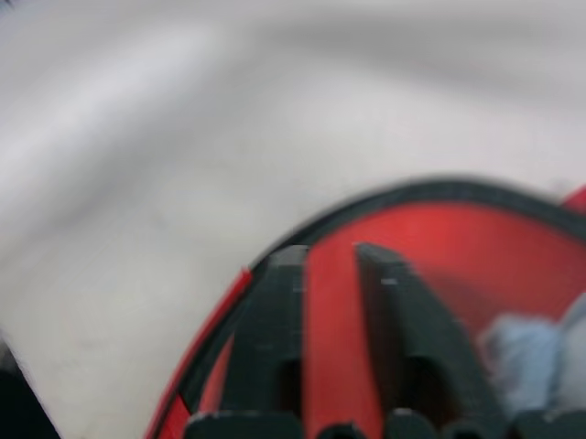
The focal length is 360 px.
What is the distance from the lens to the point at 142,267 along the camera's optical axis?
18.2 cm

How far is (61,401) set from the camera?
0.150 m

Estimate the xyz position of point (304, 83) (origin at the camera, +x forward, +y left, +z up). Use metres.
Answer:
(0.236, -0.011, 0.089)

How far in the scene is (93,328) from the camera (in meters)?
0.167

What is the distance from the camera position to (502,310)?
122 mm

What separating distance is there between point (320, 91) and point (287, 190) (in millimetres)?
79

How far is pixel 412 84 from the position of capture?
0.709 ft

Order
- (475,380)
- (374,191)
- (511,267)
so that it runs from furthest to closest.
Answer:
1. (374,191)
2. (511,267)
3. (475,380)

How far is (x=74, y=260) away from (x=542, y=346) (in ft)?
0.696

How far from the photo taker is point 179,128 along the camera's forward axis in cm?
24.0

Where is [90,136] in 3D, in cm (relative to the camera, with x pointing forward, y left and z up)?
(25.3, 14.0, 5.8)

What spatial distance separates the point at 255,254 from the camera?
17.3cm

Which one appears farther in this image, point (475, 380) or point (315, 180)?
point (315, 180)

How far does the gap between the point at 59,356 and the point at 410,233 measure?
0.164 m

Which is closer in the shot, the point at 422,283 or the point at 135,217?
the point at 422,283

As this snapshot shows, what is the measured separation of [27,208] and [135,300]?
0.114 meters

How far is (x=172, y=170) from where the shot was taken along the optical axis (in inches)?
8.62

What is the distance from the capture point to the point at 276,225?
0.180 meters

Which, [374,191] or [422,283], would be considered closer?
[422,283]

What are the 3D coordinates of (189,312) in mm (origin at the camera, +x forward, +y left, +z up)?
(163, 45, -42)

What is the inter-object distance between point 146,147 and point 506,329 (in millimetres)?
219

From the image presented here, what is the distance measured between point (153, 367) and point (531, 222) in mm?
163

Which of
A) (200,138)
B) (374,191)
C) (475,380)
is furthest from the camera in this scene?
(200,138)
